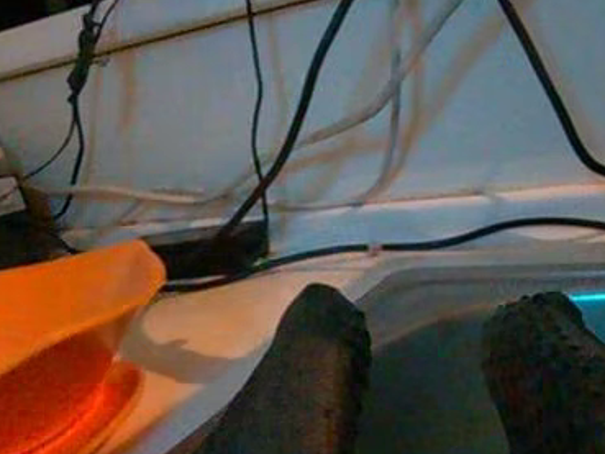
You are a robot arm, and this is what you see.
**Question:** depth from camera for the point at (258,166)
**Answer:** Approx. 54.1 centimeters.

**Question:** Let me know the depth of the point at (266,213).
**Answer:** Approx. 56.8 centimeters.

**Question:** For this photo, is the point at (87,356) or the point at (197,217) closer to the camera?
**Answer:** The point at (87,356).

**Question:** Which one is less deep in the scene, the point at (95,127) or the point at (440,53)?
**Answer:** The point at (440,53).

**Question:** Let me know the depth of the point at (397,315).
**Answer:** Approx. 39.7 centimeters.

